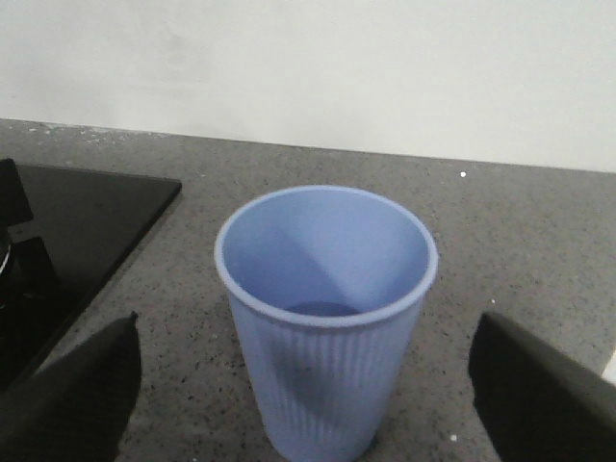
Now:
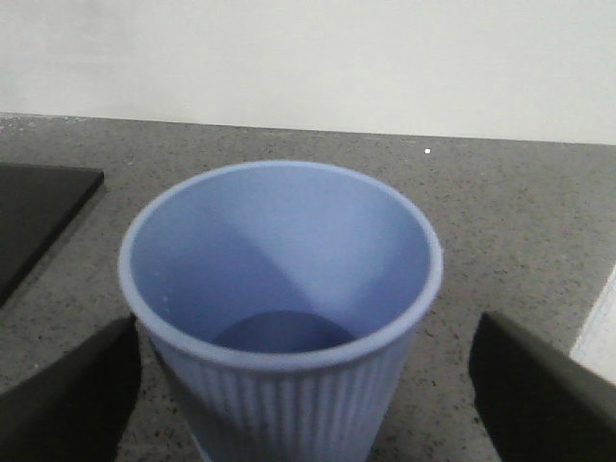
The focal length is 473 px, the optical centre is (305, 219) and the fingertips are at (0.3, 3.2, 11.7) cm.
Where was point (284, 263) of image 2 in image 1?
[325, 264]
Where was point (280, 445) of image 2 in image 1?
[319, 384]
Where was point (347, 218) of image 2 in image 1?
[373, 232]
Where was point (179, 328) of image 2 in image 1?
[257, 298]
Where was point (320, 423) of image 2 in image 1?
[346, 370]
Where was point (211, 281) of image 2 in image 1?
[271, 274]
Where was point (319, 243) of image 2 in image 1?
[352, 251]
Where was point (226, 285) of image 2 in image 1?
[282, 278]
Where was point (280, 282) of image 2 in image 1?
[322, 279]
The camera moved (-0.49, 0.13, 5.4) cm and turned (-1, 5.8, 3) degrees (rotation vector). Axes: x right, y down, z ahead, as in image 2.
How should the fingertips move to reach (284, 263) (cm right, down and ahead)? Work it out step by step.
Same point in image 1: (325, 264)
Lens distortion: small
Without the rotation = (325, 264) rotated by (1, -5.8, -3) degrees = (279, 256)
Disparity in y = 256 - 263 = -7 px, too small to triangulate
Depth by eye: about 17.3 cm
Right of the camera = (x - centre x) * depth / focal length = (284 - 305) * 17.3 / 473 = -0.8 cm
Down from the camera = (y - centre y) * depth / focal length = (263 - 219) * 17.3 / 473 = 1.6 cm
From the fingertips = (right, down, depth) - fingertips = (-0.8, 1.6, 17.3) - (0.3, 3.2, 11.7) = (-1.1, -1.6, 5.6) cm
Would the fingertips close on that exact spot? no
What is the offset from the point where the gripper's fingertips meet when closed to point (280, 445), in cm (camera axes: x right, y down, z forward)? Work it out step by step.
Same point in image 1: (319, 384)
Lens distortion: small
Without the rotation = (319, 384) rotated by (1, -5.8, -3) degrees = (280, 375)
Disparity in y = 375 - 445 = -70 px
Pixels from centre = 375 - 219 = 156 px
Depth = (focal length * move down - pixels from centre * move ahead) / disparity = (473 * 0.13 - 156 * 5.4) / (-70) = (61.49 - 842.4) / (-70) = -780.91 / (-70) = 11.2 cm
Right of the camera = (x - centre x) * depth / focal length = (280 - 305) * 11.2 / 473 = -0.6 cm
Down from the camera = (y - centre y) * depth / focal length = (445 - 219) * 11.2 / 473 = 5.4 cm
From the fingertips = (right, down, depth) - fingertips = (-0.6, 5.4, 11.2) - (0.3, 3.2, 11.7) = (-0.9, 2.2, -0.5) cm
Would the fingertips close on that exact spot? maybe
